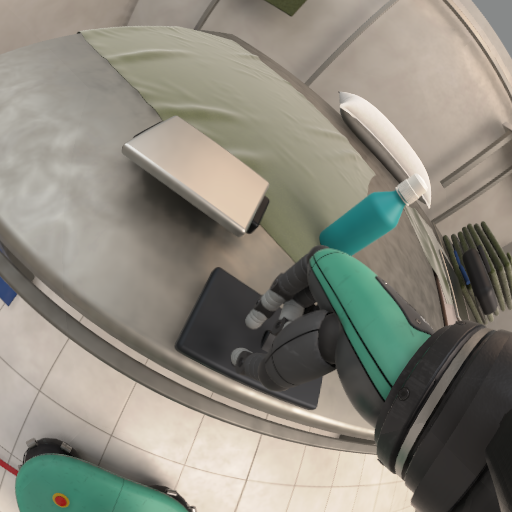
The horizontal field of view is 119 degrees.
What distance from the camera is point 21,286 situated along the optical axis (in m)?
0.161

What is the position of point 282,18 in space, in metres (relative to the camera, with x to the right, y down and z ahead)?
(0.201, -1.804, 1.245)

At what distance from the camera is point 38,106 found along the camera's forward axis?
0.193 meters

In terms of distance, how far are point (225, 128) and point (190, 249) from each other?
26.6 centimetres

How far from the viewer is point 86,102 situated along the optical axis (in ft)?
0.800

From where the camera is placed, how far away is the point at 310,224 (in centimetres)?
40.0

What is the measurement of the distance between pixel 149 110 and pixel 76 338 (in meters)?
0.328

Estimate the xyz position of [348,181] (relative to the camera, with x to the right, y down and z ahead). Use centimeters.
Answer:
(25.6, -20.6, 62.7)

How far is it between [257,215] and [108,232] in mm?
162

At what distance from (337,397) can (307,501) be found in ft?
4.068

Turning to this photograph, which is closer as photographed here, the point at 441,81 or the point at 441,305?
the point at 441,305

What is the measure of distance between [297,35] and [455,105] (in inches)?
54.33

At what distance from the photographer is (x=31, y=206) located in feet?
0.523

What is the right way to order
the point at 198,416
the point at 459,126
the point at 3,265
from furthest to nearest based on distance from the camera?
the point at 459,126 > the point at 198,416 > the point at 3,265

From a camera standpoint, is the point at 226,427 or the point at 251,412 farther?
the point at 251,412

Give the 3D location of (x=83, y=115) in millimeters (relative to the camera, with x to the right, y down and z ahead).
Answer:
(-229, -187, 233)

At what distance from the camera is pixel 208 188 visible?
0.228 metres

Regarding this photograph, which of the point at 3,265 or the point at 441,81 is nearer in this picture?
the point at 3,265

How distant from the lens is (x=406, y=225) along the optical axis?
84.5 cm

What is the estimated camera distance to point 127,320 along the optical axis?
17.9 cm

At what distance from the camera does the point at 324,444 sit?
0.268 m

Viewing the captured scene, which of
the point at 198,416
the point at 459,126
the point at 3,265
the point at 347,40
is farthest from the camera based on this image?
the point at 459,126

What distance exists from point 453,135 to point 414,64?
687 mm
